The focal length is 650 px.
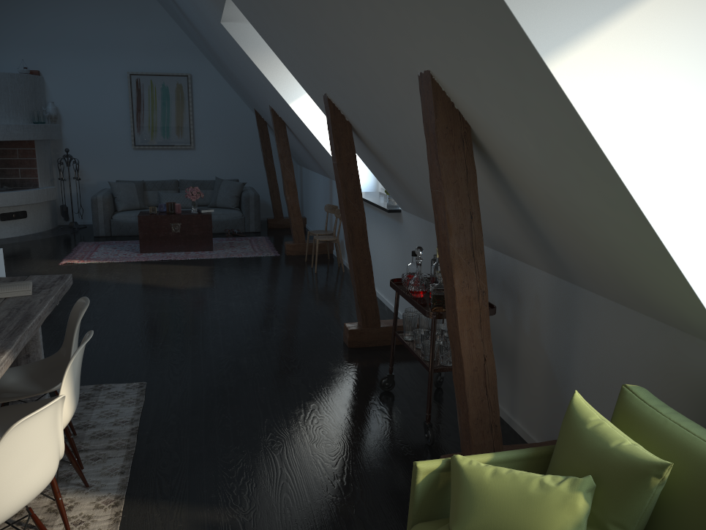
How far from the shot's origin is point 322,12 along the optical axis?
10.3ft

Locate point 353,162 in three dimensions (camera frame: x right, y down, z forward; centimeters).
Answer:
(1, -73, 464)

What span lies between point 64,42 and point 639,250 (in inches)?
399

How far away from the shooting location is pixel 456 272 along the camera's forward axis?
269 centimetres

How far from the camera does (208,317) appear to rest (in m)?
5.67

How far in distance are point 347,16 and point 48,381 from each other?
2256 millimetres

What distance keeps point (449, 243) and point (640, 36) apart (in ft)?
3.62

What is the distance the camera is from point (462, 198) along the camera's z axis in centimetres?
263

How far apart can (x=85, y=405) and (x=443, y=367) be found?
214 cm

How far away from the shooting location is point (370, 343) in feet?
16.2

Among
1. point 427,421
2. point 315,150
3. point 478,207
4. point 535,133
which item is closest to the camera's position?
point 535,133

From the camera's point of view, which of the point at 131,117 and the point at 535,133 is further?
the point at 131,117

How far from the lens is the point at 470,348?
2.79m

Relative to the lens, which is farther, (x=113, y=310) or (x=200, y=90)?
(x=200, y=90)

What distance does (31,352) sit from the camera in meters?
3.65

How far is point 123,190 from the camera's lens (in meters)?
9.78

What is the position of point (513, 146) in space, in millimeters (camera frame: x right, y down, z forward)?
(585, -429, 2356)

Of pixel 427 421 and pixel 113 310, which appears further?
pixel 113 310

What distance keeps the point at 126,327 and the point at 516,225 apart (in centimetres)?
358

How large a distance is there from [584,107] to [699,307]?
79 cm

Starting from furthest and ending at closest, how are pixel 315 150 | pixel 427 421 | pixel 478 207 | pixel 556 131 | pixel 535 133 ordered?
pixel 315 150 → pixel 427 421 → pixel 478 207 → pixel 535 133 → pixel 556 131

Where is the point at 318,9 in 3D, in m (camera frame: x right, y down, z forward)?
(-0.17, -1.23, 3.14)

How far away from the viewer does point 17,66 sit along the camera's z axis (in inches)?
392
